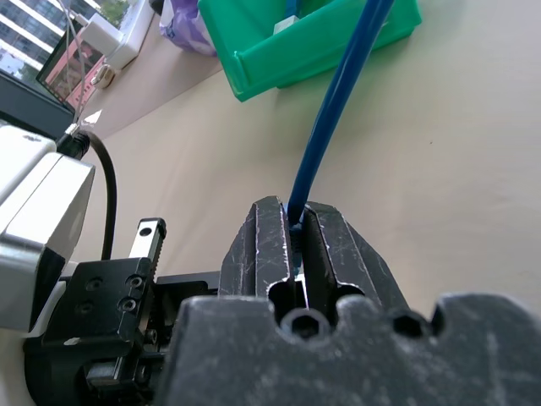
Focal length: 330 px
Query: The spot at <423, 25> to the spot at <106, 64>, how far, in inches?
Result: 21.7 inches
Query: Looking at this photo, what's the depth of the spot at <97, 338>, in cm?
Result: 10.0 centimetres
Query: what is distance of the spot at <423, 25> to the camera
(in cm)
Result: 18.5 centimetres
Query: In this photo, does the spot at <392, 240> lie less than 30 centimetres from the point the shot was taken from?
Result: Yes
